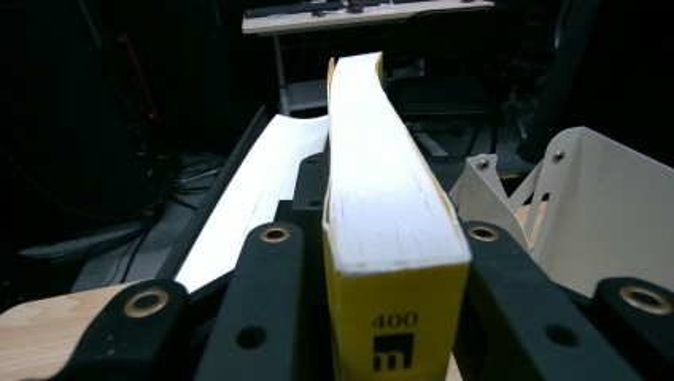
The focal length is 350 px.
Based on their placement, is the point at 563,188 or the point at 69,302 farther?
the point at 69,302

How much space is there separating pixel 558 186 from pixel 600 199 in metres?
0.031

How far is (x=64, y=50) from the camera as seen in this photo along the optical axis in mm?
1101

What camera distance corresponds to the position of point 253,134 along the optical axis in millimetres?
177

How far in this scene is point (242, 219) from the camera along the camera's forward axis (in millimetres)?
114

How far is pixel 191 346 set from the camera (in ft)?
0.205

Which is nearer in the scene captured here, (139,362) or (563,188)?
(139,362)

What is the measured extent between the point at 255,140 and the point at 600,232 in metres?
0.241

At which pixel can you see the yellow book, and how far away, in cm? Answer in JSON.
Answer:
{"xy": [393, 262], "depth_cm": 5.6}

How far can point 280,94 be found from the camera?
1761 millimetres

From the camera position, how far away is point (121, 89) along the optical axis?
1.511 m

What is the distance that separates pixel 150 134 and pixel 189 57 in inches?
16.36

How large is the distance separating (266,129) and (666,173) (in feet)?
0.726

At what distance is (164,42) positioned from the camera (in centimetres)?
149.3

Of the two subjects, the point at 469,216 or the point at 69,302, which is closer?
the point at 469,216

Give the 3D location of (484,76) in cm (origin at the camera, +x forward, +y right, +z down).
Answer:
(158.7, 68.0, -52.7)

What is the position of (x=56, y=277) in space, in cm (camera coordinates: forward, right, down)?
(125.0, -102.5, 31.5)

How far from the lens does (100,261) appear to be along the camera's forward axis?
1.320 metres
